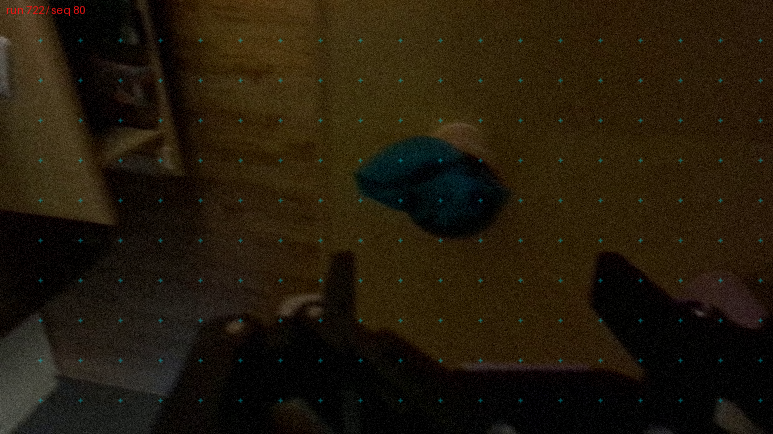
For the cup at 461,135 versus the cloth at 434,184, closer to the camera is the cloth.
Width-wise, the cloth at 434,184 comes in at 3.5 inches.
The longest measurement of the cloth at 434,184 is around 5.3 inches.
